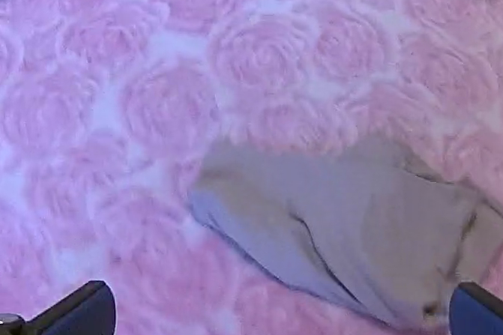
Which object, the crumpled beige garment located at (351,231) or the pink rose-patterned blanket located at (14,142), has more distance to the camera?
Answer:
The pink rose-patterned blanket.
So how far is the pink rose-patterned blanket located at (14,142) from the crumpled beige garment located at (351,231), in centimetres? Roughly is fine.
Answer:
Approx. 39 centimetres.
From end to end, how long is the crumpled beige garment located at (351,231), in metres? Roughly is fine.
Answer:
Approx. 0.30 metres.
